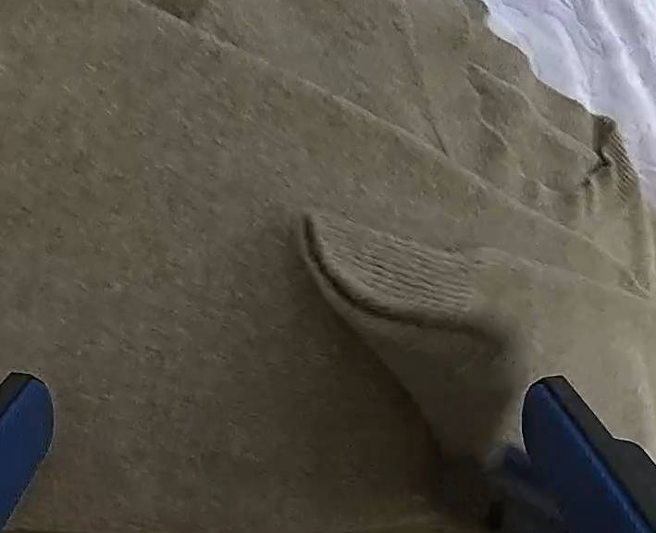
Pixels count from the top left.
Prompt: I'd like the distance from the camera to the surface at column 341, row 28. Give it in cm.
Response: approximately 18.8cm

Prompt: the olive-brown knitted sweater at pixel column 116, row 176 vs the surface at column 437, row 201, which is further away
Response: the surface at column 437, row 201

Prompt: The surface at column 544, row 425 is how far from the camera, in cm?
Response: approximately 10.2cm

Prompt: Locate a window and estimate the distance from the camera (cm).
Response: I don't see a window.

